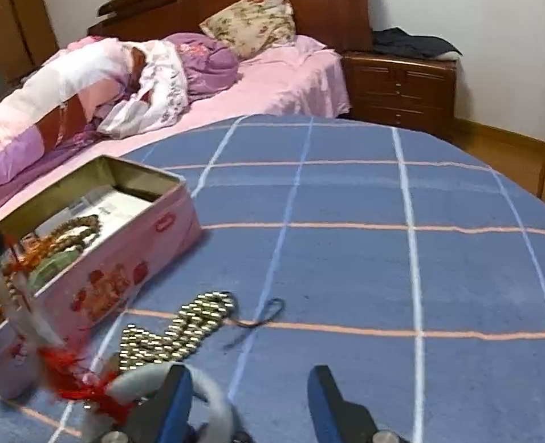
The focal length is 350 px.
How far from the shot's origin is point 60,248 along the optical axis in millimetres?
257

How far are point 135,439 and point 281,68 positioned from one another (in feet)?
4.79

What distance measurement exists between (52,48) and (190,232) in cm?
335.9

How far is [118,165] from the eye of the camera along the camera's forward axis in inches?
12.04

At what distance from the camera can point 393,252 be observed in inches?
8.60

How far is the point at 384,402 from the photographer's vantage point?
140 millimetres

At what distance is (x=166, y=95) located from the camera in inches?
38.20

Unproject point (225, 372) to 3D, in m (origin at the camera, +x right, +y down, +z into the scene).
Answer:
(-0.024, 0.076, 0.166)

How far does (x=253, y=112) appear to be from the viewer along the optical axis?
959mm

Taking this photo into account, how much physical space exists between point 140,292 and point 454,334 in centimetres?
19.8

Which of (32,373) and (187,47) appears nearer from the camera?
(32,373)

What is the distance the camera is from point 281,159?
1.092ft

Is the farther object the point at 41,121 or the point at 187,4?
the point at 187,4

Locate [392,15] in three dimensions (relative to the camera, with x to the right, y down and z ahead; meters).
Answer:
(0.647, -1.125, 1.562)

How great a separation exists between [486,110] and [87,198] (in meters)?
1.99

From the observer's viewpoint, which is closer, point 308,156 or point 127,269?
point 127,269

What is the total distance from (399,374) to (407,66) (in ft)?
5.05

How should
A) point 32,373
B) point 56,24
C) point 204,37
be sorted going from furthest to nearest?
1. point 56,24
2. point 204,37
3. point 32,373

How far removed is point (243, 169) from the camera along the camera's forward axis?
12.93 inches

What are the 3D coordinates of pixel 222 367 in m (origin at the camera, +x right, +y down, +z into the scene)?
(-0.025, 0.075, 0.168)

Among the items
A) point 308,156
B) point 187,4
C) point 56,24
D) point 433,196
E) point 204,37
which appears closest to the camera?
point 433,196

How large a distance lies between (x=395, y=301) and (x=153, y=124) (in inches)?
36.03

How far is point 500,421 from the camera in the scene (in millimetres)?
117
